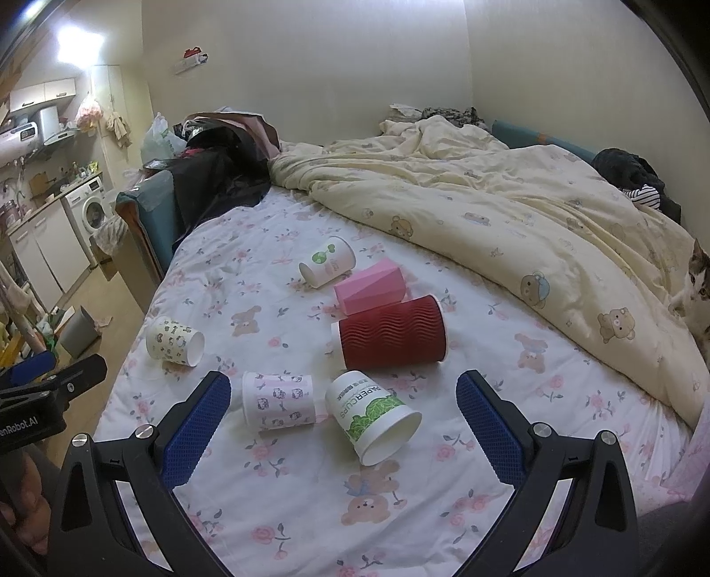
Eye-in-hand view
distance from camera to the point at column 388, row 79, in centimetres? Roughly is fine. Roughly 122 cm.
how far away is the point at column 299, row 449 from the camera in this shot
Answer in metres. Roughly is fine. Roughly 0.25 m.
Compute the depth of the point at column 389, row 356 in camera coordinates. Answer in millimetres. Roughly 300 mm.
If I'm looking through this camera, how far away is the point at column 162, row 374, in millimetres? Roughly 328 mm.
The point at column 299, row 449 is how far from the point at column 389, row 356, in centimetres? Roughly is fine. Roughly 14 cm.
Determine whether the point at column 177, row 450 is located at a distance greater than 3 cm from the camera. Yes.
